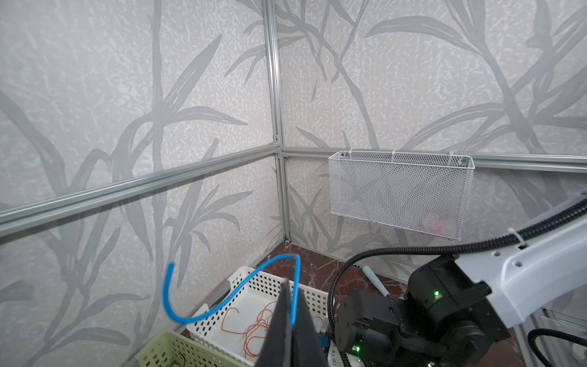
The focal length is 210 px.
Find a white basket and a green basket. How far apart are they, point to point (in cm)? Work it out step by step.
White basket: pixel (402, 190), depth ≈ 60.7 cm
Green basket: pixel (172, 349), depth ≈ 46.4 cm
Gap in the image plane ≈ 68.3 cm
Depth gap = 60.7 − 46.4 = 14.3 cm
Total distance = √(gap in the image plane² + depth gap²) = √(68.3² + 14.3²) = 69.8 cm
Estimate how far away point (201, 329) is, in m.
0.491
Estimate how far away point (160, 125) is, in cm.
49.0
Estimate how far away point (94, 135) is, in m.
0.398
